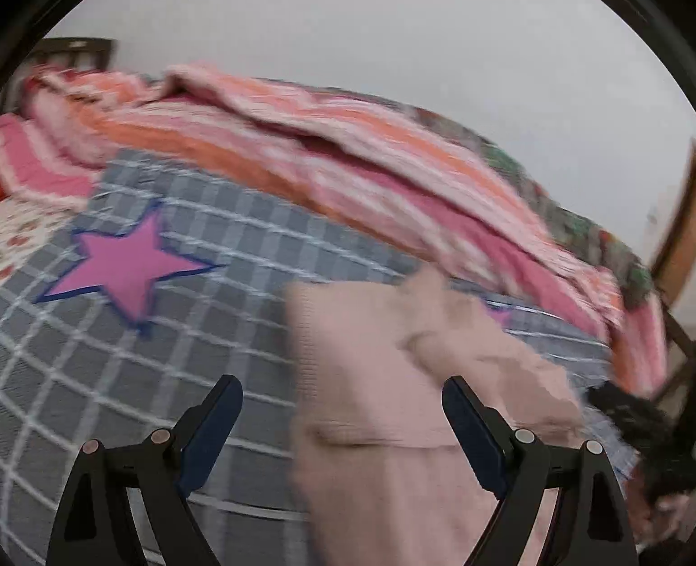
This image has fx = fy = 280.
Depth to the spot at pixel (305, 441), please. Give it in inches. Use a full sentence.
The spot at pixel (305, 441) lies at roughly 6.0 in from the camera.
What is the distance between the grey checked bedsheet seen at (189, 351) and the spot at pixel (421, 523), measured point to point? Give it in inches. Use a full sentence.
Going straight from the grey checked bedsheet seen at (189, 351) to the spot at pixel (421, 523) covers 7.7 in.
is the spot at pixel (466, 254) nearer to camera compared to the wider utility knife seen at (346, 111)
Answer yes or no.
I can't tell, because I don't see any wider utility knife.
Can you see a pale pink small garment? Answer yes or no.
Yes
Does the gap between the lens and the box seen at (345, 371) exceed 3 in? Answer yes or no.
I can't tell, because I don't see any box.
